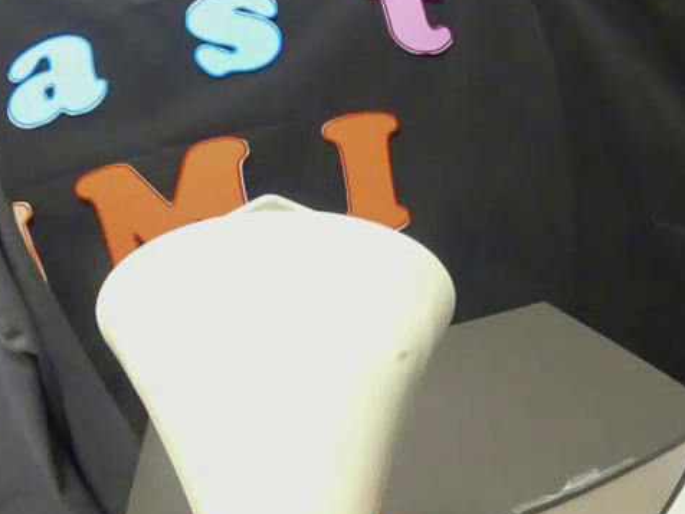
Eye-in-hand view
Question: Camera-to-spot at pixel column 81, row 144 range?
A: 513 millimetres
B: 916 millimetres
C: 1635 millimetres
D: 2921 millimetres
Answer: B

Question: How far does the camera sit from the white garment steamer near column 278, row 402?
A: 100 millimetres
B: 59 millimetres
Answer: A

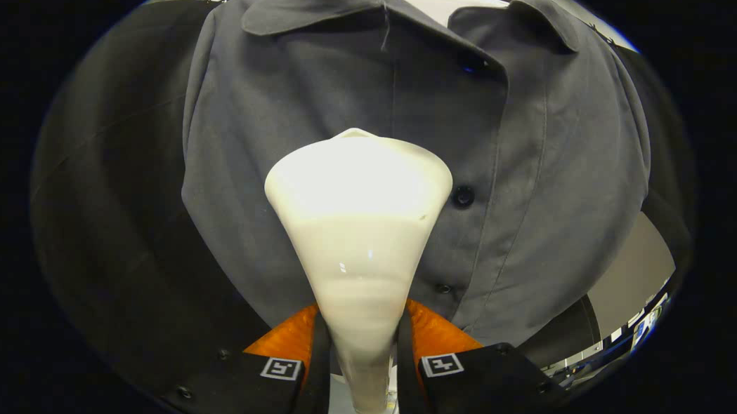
Question: Camera-to-spot at pixel column 552, row 263 range?
A: 303 millimetres
B: 168 millimetres
Answer: B

Question: How far does the camera sit from the spot at pixel column 287, row 325?
A: 55 millimetres
B: 100 millimetres
C: 30 millimetres
D: 17 millimetres
Answer: B

